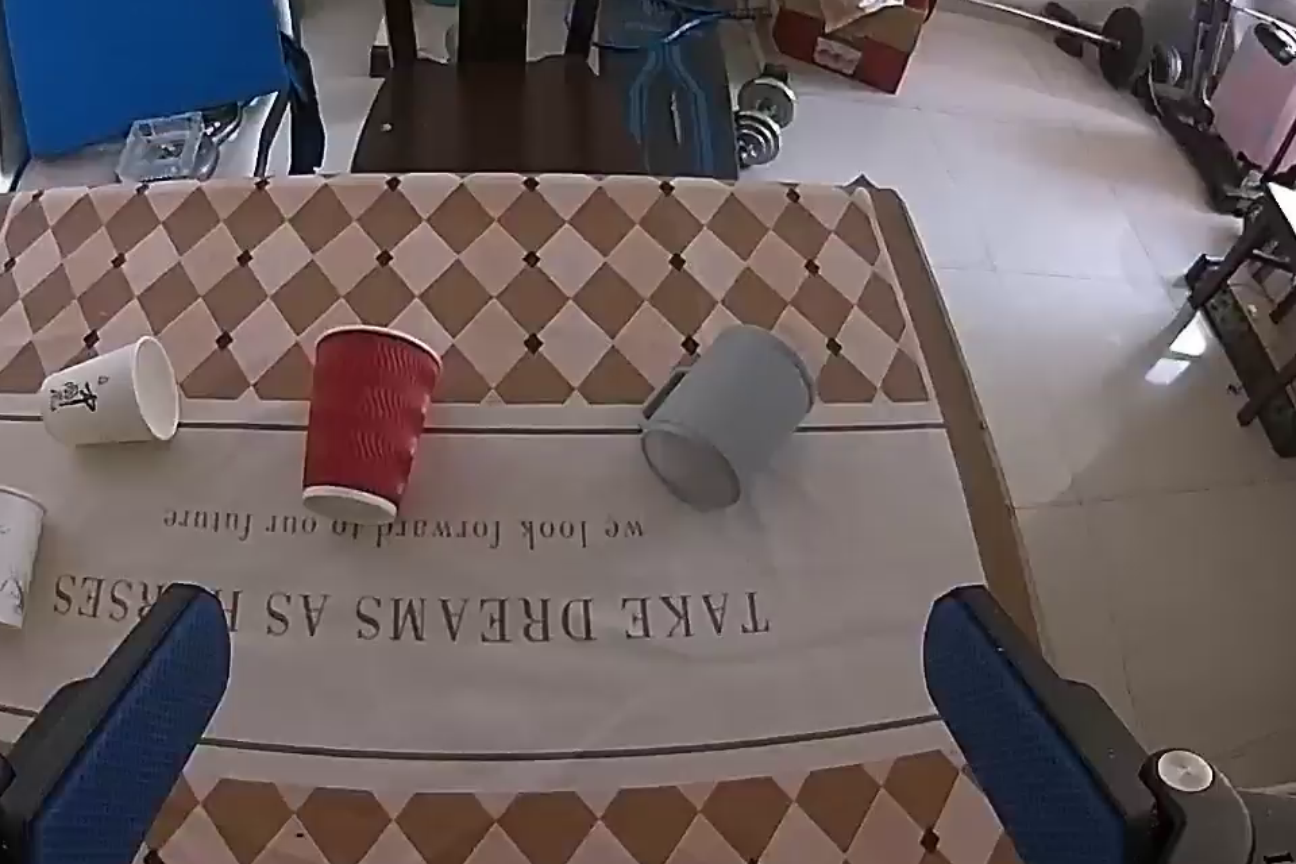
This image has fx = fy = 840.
- Seen by the camera, which item is not farther left, the grey cup seen at (729, 407) or the red ribbed cup seen at (377, 377)?
[A] the grey cup
[B] the red ribbed cup
- A
- Which half of the frame is the better place to drop a tool that must not touch the red ribbed cup seen at (377, 377), right or left?
[A] left
[B] right
- B
